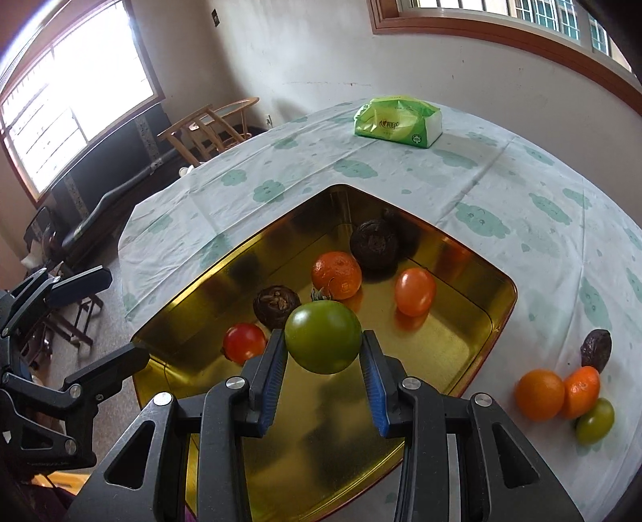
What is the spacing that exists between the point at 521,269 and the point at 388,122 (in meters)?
0.295

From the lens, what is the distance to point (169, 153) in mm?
1738

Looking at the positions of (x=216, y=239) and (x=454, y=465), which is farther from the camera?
(x=216, y=239)

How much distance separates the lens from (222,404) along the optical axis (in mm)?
65

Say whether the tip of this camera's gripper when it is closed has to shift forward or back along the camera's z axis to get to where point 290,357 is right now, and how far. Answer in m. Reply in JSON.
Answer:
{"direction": "forward", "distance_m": 0.044}

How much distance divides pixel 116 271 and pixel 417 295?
2.053m

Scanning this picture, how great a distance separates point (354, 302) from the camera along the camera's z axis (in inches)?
7.55

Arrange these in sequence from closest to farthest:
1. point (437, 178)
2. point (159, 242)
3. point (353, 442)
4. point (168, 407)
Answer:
1. point (168, 407)
2. point (353, 442)
3. point (437, 178)
4. point (159, 242)

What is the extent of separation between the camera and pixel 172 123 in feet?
6.240

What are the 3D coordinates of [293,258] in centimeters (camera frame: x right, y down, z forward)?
(-2.6, -1.2, 22.8)

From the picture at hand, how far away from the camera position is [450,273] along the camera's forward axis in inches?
6.68

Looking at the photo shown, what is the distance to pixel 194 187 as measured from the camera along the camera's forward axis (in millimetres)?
391

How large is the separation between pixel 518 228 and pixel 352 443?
259mm

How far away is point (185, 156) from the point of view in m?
0.989

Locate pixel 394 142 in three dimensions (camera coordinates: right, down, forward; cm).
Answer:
(11.7, -20.9, 34.8)

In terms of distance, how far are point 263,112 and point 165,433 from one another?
229.2 centimetres

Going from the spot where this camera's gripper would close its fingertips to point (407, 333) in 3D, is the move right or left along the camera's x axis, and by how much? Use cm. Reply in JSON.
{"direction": "right", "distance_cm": 6.1}

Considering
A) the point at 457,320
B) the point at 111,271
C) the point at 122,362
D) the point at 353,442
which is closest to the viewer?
the point at 122,362

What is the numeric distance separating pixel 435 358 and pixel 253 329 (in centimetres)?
13.0

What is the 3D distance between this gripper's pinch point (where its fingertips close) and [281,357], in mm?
32

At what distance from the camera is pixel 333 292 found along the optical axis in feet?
0.592

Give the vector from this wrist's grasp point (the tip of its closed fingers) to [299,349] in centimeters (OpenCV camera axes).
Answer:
(-1.1, -0.2, -2.4)

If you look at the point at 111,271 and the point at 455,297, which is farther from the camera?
the point at 111,271

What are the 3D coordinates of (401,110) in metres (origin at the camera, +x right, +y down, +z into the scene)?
(0.123, -0.249, 0.307)

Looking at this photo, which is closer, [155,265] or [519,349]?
[519,349]

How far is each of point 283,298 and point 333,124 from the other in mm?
419

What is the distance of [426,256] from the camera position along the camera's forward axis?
18.2 cm
